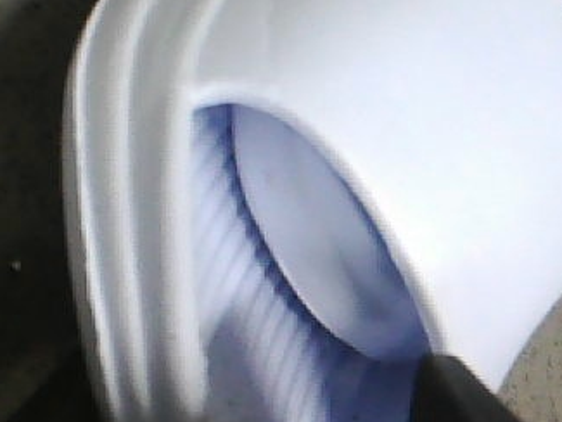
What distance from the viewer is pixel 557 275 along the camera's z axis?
6.05 inches

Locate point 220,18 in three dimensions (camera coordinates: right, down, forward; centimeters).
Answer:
(-0.9, -2.7, 11.9)

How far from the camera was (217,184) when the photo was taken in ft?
0.471

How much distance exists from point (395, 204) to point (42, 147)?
2.37 inches

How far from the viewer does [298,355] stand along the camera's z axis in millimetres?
151

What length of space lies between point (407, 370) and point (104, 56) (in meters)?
0.080

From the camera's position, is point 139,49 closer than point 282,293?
Yes

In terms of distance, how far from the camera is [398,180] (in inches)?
4.99

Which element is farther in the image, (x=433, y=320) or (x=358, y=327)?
(x=358, y=327)

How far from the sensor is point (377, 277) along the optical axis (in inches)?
5.75

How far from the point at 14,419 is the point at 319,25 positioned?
0.069 meters

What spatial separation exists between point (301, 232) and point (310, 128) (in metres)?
0.032

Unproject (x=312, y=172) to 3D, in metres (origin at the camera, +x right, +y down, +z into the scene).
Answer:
(0.005, -0.006, 0.140)

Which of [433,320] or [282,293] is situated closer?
[433,320]

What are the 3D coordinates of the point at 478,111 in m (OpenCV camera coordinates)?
(0.032, -0.016, 0.140)

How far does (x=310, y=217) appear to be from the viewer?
0.145 meters

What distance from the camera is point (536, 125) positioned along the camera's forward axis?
148 mm

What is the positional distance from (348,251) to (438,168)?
0.92 inches

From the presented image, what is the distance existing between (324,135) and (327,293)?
41 mm

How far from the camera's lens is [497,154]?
141 millimetres

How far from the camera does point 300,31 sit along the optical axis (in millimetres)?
124
